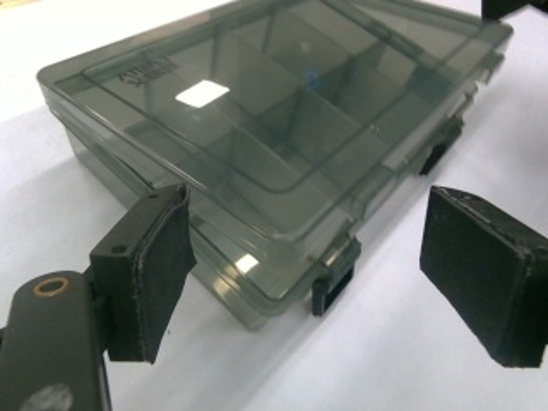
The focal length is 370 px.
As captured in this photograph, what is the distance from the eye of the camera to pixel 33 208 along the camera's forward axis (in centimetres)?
16.7

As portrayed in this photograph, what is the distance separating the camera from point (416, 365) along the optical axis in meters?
0.16

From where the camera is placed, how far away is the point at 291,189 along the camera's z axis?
156mm

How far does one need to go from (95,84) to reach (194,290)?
0.10 m

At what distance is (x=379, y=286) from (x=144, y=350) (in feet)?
0.43

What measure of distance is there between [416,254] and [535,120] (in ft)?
0.62

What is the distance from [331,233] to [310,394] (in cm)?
6.4

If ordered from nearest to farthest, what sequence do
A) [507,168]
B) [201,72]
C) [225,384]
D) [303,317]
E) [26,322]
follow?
[26,322], [225,384], [303,317], [201,72], [507,168]

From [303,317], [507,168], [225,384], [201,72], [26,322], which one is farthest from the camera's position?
[507,168]

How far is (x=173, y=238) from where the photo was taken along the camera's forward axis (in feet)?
0.30

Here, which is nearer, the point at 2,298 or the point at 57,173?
the point at 2,298

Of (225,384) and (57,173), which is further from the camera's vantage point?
(57,173)

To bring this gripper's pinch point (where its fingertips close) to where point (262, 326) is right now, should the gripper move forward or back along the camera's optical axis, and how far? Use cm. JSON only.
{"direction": "forward", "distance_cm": 4.6}

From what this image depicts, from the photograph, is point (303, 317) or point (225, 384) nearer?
point (225, 384)

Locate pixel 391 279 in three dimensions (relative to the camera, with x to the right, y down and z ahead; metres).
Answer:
(0.058, 0.037, 0.184)

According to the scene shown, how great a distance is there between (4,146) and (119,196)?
6.7 cm

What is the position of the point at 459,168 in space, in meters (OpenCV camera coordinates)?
(0.121, -0.024, 0.244)

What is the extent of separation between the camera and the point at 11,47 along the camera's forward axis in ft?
0.72

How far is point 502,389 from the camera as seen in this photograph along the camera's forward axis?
164 millimetres

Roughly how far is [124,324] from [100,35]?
9.33 inches

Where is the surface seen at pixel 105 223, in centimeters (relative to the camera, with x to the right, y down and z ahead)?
(-7.8, 0.8, 17.0)

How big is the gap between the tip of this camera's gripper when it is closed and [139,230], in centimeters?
5.0

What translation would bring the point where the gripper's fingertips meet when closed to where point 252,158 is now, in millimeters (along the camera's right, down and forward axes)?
(-18, -22, 49)

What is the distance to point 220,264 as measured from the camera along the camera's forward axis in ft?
0.42

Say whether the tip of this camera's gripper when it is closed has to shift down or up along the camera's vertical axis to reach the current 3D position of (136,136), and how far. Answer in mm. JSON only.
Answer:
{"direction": "up", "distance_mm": 30}

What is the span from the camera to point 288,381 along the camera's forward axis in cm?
14.8

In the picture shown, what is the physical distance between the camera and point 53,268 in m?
0.15
